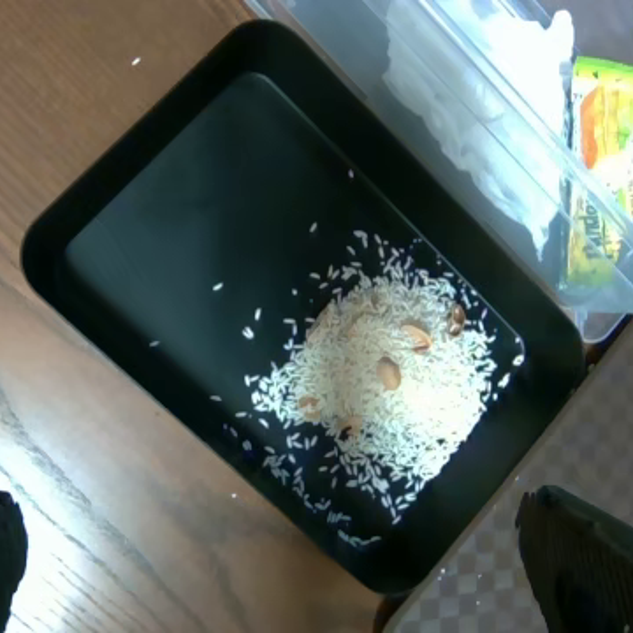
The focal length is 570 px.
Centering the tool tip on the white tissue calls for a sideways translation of 12cm right.
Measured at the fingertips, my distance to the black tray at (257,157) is 27cm.
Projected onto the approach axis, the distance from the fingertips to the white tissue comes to 25cm.
